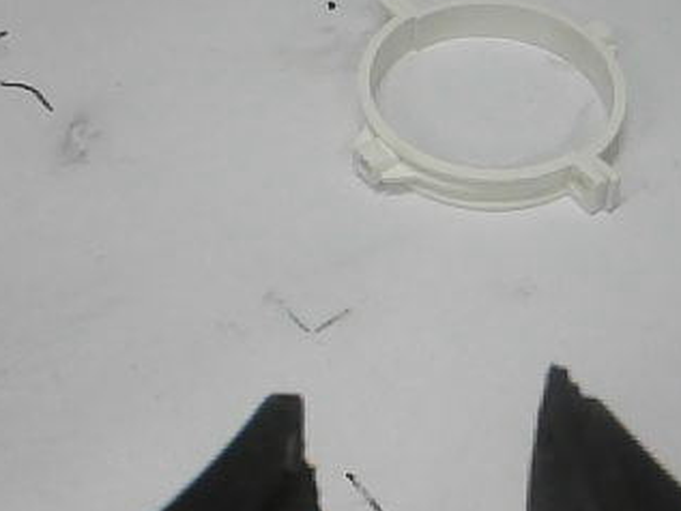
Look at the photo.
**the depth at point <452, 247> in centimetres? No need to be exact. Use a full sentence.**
Along the camera's viewing axis, point <452, 247> is 44 cm out.

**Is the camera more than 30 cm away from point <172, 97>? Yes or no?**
Yes

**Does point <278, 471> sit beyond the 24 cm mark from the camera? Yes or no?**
No

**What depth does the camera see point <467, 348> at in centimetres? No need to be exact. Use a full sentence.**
The z-distance from the camera to point <467, 348> is 41 cm.

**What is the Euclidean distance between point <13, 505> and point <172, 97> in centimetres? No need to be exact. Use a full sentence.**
distance from point <13, 505> to point <172, 97> is roughly 20 cm

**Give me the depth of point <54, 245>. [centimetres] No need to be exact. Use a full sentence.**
The depth at point <54, 245> is 45 cm.

